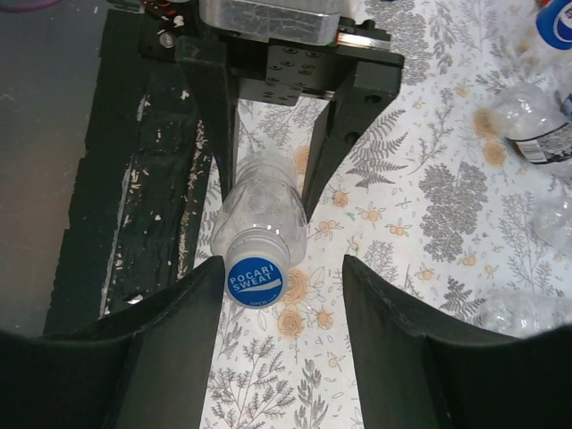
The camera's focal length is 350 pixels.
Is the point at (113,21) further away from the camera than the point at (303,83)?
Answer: yes
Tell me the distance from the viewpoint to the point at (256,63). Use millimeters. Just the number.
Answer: 182
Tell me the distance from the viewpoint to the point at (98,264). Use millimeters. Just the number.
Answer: 377
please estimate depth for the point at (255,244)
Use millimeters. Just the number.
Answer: 148
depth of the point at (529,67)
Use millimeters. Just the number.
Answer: 468
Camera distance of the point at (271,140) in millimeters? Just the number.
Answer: 417
